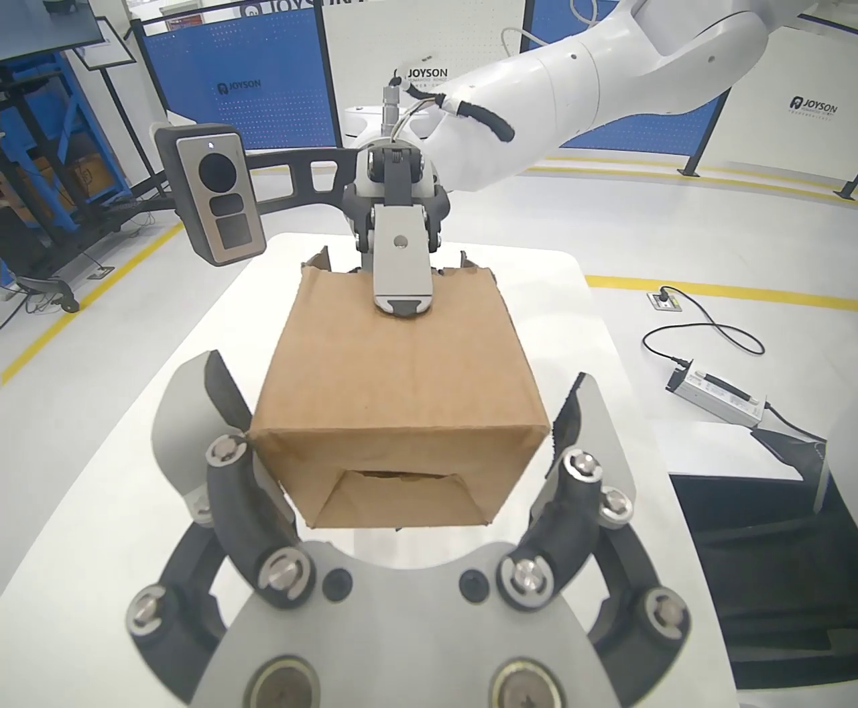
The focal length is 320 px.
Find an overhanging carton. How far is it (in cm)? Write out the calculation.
Position in the image: (383, 419)
Opposite edges: (264, 384), (545, 412)
Span in the image = √((545 − 264)² + (412 − 384)²) = 282 px
Physical span ≈ 7.9 cm
Depth = focal length × physical span ÷ span in the image = 320 × 7.9 ÷ 282 = 9.0 cm
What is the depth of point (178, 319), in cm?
143.1
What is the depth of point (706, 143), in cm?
231.4
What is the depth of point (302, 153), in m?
0.196
